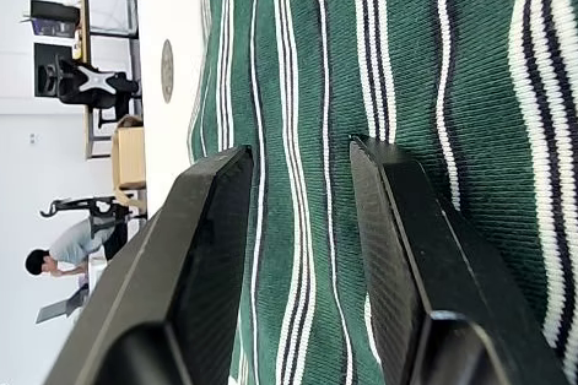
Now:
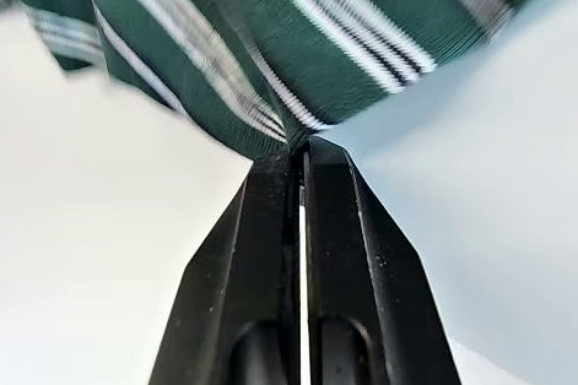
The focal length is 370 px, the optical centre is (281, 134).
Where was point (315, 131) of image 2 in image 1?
moved
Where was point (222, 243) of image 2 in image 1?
on the gripper
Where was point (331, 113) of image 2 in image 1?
moved
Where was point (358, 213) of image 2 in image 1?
on the gripper
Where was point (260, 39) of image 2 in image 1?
moved
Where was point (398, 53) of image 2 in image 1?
moved
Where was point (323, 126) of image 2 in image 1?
moved
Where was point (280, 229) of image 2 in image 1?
on the gripper
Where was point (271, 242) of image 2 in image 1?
on the gripper
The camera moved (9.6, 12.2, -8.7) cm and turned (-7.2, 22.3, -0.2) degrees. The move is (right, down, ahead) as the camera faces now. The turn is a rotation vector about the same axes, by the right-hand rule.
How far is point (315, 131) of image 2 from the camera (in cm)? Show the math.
Match in image 1: it moved, so can't triangulate
Estimated depth ≈ 8.9 cm
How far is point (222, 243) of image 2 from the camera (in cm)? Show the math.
Match in image 1: it moves with the camera, so can't triangulate
Estimated depth ≈ 6.3 cm
